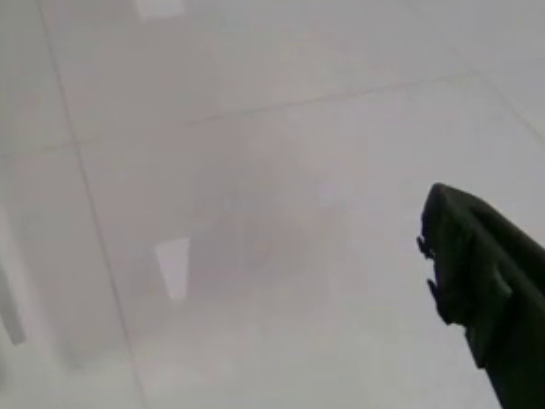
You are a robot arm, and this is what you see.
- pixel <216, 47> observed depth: 45 inches
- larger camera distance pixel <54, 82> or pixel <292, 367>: pixel <54, 82>
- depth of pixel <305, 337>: 32 inches
